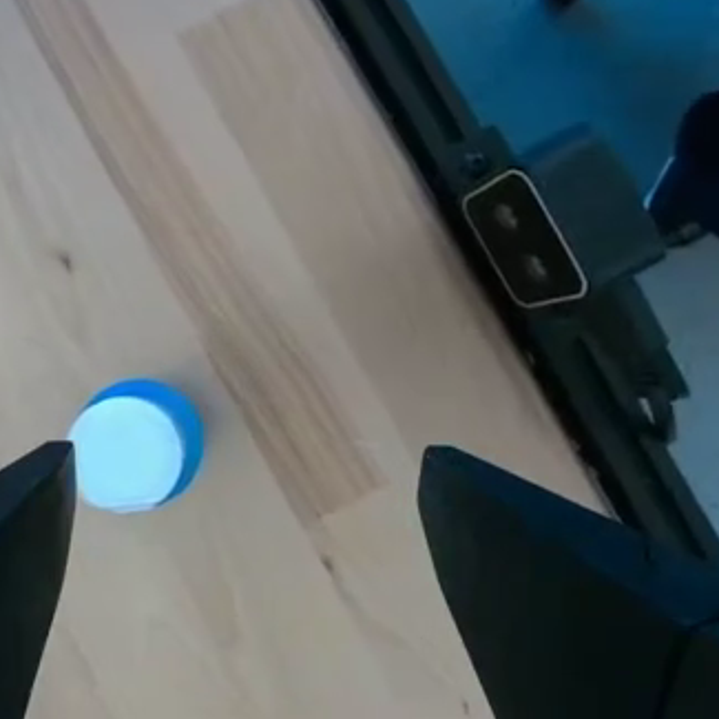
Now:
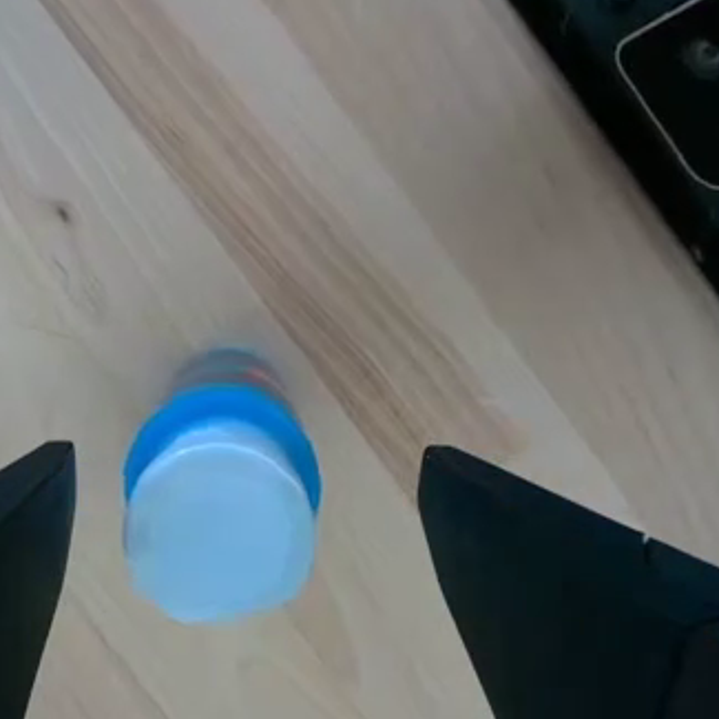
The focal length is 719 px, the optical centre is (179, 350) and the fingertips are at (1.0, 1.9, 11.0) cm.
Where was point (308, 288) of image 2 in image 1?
[236, 340]
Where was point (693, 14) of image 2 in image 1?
[497, 188]
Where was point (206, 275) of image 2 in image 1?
[163, 320]
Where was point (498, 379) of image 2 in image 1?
[369, 427]
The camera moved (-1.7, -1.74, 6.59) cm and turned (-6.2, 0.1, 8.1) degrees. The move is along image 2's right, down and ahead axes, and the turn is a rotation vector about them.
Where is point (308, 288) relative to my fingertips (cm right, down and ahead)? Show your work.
Match in image 1: (236, 340)
Lens distortion: small
Corrected for the turn = (236, 340) rotated by (6.2, -0.1, -8.1) degrees = (228, 254)
Disparity in x = 228 - 308 = -80 px
Pixels from centre = 228 - 179 = 49 px
Depth = (focal length · move right - pixels from centre · move ahead) / disparity = (719 · (-1.7) - 49 · 6.59) / (-80) = (-1222.3 - 322.91) / (-80) = -1545.21 / (-80) = 19.3 cm
Right of the camera = (x - centre x) · depth / focal length = (308 - 179) · 19.3 / 719 = 3.5 cm
Down from the camera = (y - centre y) · depth / focal length = (288 - 350) · 19.3 / 719 = -1.7 cm
From the fingertips = (right, down, depth) - fingertips = (3.5, -1.7, 19.3) - (1.0, 1.9, 11.0) = (2.5, -3.6, 8.3) cm
Between the fingers? no
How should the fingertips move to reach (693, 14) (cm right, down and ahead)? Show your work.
Match in image 1: (497, 188)
Lens distortion: small
Corrected for the turn = (497, 188) rotated by (6.2, -0.1, -8.1) degrees = (474, 59)
Disparity in x = 474 - 693 = -219 px
Pixels from centre = 474 - 179 = 295 px
Depth = (focal length · move right - pixels from centre · move ahead) / disparity = (719 · (-1.7) - 295 · 6.59) / (-219) = (-1222.3 - 1944.05) / (-219) = -3166.35 / (-219) = 14.5 cm
Right of the camera ≈ 10.6 cm
Down from the camera ≈ -6.8 cm
From the fingertips = (right, down, depth) - fingertips = (10.6, -6.8, 14.5) - (1.0, 1.9, 11.0) = (9.6, -8.7, 3.5) cm
Between the fingers? no
